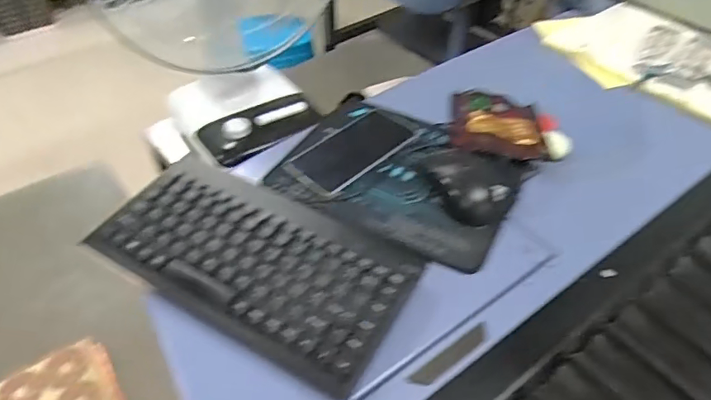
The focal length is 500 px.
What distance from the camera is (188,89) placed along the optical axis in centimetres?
110.5

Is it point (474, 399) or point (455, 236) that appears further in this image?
point (455, 236)

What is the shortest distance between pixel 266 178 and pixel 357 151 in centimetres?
11.3

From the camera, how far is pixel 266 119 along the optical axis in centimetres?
100.9

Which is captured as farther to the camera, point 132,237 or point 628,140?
point 628,140

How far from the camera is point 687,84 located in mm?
683

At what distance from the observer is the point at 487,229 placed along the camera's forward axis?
517 millimetres

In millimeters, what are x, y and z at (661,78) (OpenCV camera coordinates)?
(422, -167, 695)

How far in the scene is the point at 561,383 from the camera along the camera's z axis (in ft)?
1.349

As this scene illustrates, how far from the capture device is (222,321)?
1.366 feet

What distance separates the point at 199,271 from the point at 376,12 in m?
2.117

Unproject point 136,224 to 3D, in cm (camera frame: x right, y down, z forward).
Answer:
(-21.3, 2.4, 48.9)

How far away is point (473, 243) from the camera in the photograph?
504 millimetres

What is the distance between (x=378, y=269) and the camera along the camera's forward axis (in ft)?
1.476

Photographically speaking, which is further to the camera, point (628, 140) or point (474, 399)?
point (628, 140)

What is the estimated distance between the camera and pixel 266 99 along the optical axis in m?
1.070

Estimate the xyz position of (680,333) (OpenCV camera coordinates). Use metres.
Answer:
(0.283, 0.116, 0.440)

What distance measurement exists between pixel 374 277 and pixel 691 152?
42.6 cm

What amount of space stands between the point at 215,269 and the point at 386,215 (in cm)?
18.3

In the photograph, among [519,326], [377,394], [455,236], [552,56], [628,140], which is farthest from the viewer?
[552,56]

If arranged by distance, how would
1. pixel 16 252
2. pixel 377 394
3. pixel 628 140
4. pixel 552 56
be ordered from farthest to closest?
pixel 16 252 → pixel 552 56 → pixel 628 140 → pixel 377 394

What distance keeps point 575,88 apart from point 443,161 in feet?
0.944

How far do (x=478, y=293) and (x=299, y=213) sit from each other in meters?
0.188
